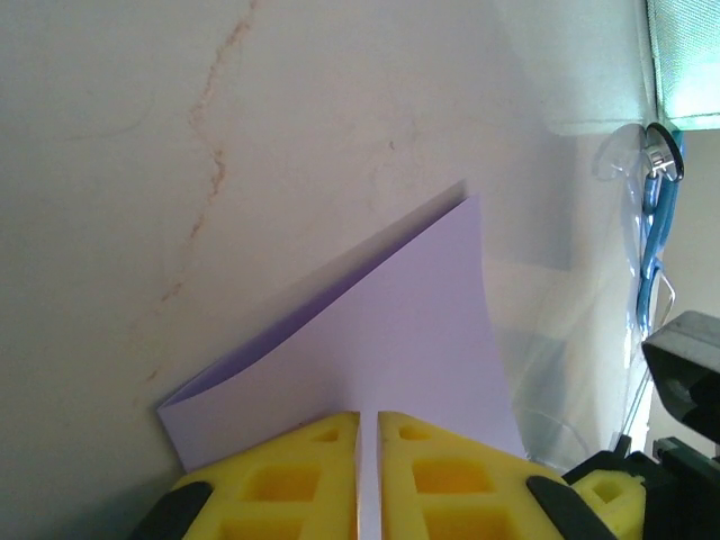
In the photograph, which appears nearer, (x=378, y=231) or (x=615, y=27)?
(x=378, y=231)

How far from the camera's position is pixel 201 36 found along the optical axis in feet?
0.201

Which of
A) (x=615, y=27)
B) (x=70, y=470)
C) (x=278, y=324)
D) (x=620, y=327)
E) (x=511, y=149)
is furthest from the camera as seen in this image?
(x=620, y=327)

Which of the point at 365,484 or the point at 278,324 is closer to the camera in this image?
the point at 278,324

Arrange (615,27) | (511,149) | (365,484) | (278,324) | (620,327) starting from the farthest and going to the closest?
(620,327) > (615,27) > (511,149) > (365,484) > (278,324)

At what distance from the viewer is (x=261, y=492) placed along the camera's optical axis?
0.068 m

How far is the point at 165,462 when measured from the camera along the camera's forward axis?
0.067m

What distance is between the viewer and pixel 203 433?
7.1 cm

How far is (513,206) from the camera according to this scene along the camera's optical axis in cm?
15.4

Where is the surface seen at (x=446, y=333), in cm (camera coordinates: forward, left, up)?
(12.9, -2.5, -1.9)

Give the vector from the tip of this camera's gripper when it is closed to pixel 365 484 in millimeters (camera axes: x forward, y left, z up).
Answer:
(14, 0, -18)

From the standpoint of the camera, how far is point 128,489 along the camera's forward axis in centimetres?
6.3

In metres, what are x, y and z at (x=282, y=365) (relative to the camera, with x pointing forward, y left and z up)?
(0.082, 0.014, -0.018)

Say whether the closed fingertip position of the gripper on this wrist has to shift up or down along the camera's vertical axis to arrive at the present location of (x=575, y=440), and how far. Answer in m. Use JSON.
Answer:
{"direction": "down", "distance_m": 0.080}

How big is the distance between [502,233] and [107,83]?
0.126 m

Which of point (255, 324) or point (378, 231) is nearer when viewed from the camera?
point (255, 324)

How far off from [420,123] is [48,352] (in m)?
0.085

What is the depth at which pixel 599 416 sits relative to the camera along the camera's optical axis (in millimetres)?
354

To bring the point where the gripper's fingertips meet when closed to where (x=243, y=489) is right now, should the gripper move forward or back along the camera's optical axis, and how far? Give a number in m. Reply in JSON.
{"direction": "back", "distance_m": 0.030}

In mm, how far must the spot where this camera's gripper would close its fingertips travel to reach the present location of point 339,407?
8

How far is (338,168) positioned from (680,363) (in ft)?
0.489

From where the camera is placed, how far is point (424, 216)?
0.112m

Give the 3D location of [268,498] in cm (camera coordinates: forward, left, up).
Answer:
(7.0, 1.5, -3.7)

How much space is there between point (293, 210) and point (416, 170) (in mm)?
40

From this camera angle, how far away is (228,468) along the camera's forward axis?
0.068 metres

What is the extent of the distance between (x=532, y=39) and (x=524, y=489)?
14.1cm
